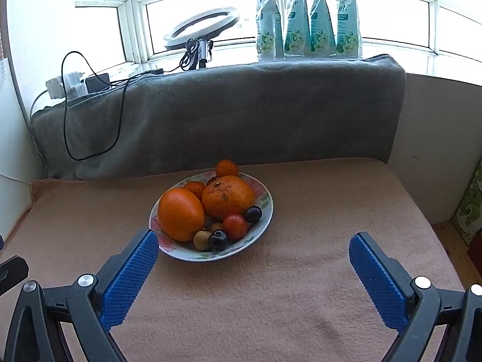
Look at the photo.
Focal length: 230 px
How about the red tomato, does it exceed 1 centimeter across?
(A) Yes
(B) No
(A)
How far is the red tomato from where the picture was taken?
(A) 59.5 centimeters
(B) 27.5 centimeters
(B)
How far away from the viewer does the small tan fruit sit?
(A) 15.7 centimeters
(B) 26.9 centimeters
(B)
